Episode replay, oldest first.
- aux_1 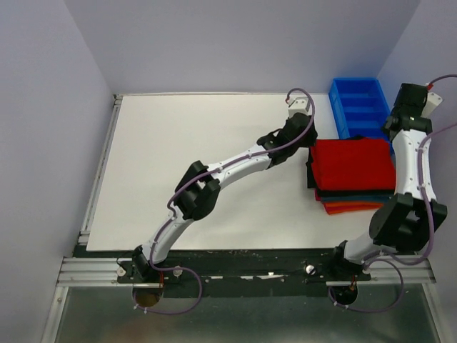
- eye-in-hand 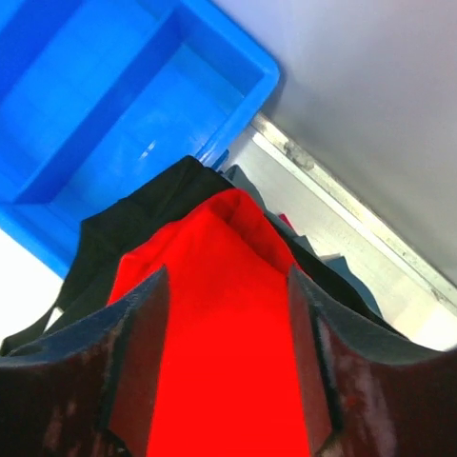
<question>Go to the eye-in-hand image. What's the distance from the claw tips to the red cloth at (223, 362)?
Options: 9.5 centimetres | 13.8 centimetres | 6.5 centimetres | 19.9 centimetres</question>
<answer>9.5 centimetres</answer>
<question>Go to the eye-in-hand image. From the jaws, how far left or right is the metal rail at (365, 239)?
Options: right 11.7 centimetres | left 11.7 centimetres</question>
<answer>right 11.7 centimetres</answer>
